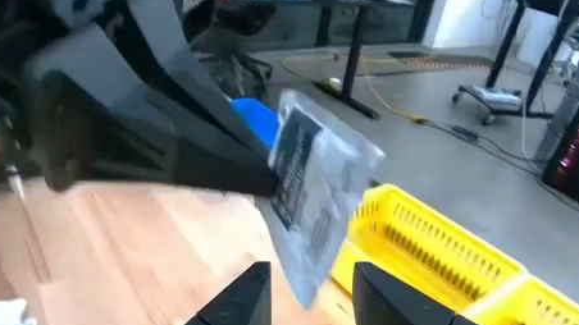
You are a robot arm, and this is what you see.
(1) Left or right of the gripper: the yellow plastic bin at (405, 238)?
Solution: Right
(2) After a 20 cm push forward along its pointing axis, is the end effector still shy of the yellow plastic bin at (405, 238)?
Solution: Yes
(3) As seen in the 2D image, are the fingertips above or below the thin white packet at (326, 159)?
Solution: Below
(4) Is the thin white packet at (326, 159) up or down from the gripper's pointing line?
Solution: Up
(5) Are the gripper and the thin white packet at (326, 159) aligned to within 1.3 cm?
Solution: No
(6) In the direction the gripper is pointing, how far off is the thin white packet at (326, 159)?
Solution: 1.3 cm
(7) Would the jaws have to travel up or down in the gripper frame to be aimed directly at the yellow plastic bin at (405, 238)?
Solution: Down
